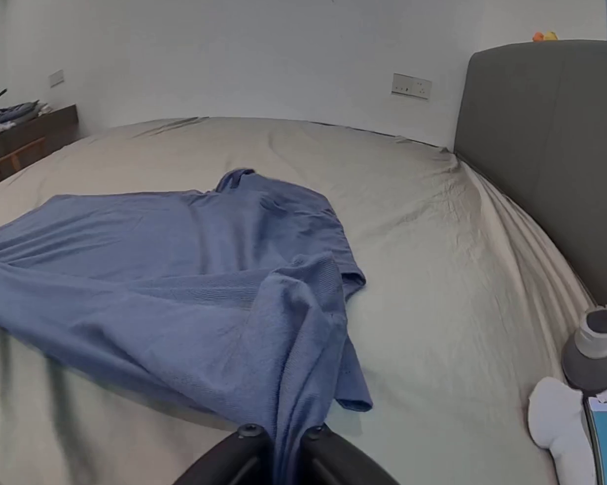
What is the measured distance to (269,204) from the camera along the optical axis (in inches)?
14.75

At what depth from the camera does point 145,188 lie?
0.521 meters

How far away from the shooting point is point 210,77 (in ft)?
4.057

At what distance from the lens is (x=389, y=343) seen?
23.5 cm

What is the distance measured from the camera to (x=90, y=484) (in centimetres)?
9.9

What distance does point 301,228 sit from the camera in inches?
13.63

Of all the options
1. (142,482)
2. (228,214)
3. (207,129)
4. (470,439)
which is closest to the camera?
(142,482)

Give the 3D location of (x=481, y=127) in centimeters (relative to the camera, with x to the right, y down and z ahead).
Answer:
(66.6, -46.3, 88.9)

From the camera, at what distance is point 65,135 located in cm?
138.6

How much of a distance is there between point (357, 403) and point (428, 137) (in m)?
1.341

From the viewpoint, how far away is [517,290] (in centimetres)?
31.7

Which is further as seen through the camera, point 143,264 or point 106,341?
point 143,264

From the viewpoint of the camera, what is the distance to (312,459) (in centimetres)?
6.3

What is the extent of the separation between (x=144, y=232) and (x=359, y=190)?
1.295 ft

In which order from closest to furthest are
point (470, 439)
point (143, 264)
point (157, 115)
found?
point (470, 439) → point (143, 264) → point (157, 115)

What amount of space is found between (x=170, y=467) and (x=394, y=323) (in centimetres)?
22.9

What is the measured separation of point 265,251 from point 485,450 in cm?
28.3

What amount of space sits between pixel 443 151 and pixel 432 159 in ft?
0.871

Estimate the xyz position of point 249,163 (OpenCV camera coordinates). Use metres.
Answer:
(-0.126, -0.192, 0.651)

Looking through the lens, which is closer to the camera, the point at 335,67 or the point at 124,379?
the point at 124,379

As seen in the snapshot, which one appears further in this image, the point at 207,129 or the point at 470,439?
the point at 207,129

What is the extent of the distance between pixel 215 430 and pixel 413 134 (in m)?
1.393

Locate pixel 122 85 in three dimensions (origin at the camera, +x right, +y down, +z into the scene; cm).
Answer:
(-102.1, -98.5, 127.9)
